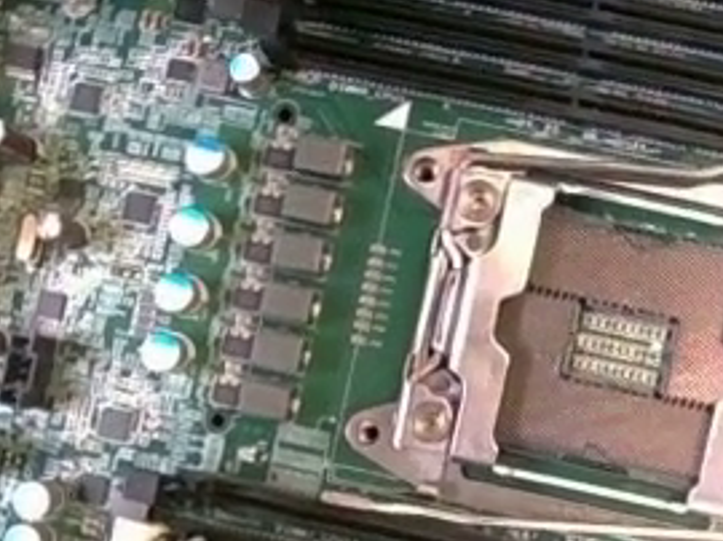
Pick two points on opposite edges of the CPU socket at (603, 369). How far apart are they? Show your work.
Physical size ~ 7.6 cm
Opposite edges: (587, 531), (625, 163)
Apparent size = sqrt((625 - 587)**2 + (531 - 163)**2) = 370 px
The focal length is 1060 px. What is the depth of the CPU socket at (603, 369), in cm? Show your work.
Depth = focal length * physical size / apparent size = 1060 * 7.6 / 370 = 21.8 cm
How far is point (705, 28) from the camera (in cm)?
21.7
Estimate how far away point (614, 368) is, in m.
0.218
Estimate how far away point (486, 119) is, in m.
0.221
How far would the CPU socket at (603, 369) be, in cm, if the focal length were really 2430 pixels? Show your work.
Depth = focal length * physical size / apparent size = 2430 * 7.6 / 370 = 49.9 cm
